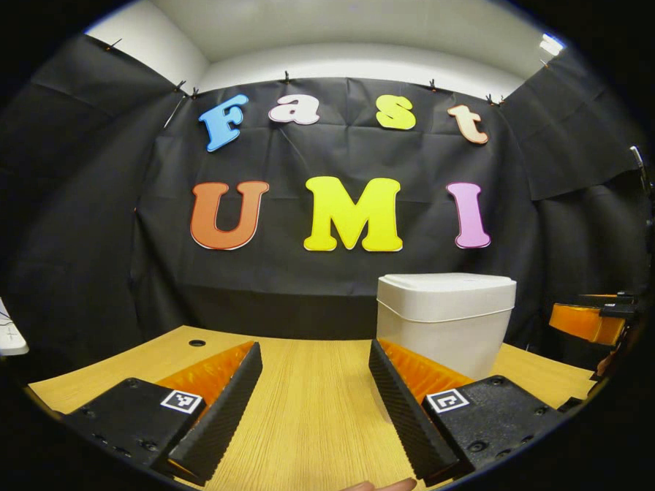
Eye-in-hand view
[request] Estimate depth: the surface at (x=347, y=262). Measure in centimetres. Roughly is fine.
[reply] Looks like 78 centimetres.
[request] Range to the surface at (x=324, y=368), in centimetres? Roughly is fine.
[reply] It's 51 centimetres away.
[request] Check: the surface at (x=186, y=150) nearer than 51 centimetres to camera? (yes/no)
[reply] no
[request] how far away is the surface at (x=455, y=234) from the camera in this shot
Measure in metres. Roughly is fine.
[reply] 0.79 metres from the camera.
